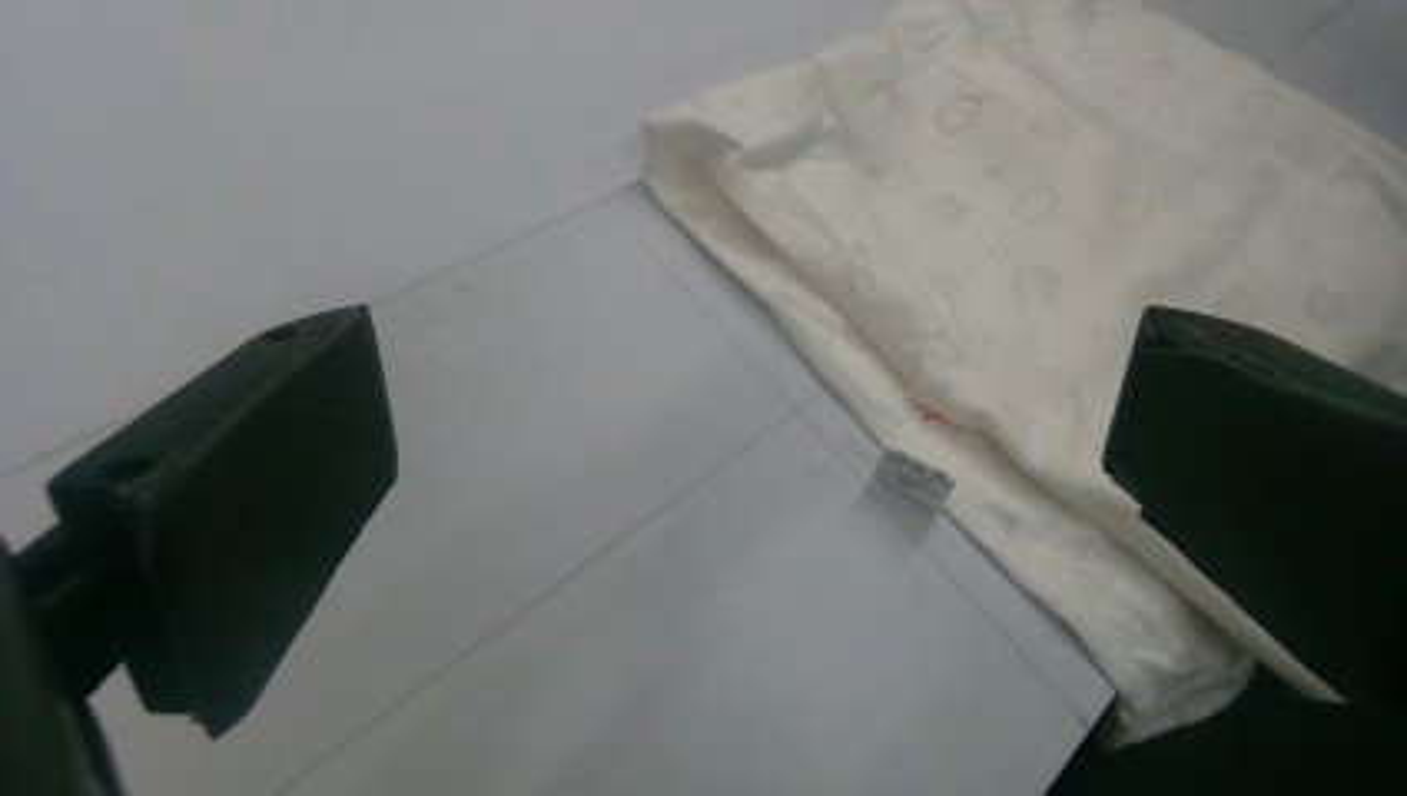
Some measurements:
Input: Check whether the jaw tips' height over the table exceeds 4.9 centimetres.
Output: yes
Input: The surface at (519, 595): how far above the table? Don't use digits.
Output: zero centimetres
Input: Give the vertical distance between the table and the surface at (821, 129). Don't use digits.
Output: two centimetres
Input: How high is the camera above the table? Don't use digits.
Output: seventeen centimetres
